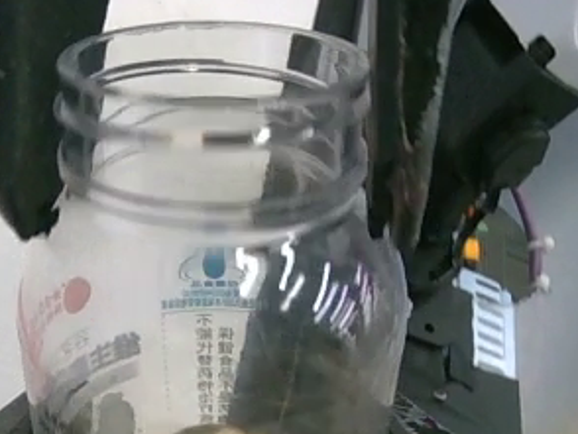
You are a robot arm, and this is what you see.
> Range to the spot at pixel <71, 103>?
Approx. 8.6 cm.
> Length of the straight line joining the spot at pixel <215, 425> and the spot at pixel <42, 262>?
Approx. 2.9 cm.
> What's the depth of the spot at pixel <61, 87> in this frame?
Approx. 8.6 cm.
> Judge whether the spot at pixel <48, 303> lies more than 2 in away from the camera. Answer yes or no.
Yes.
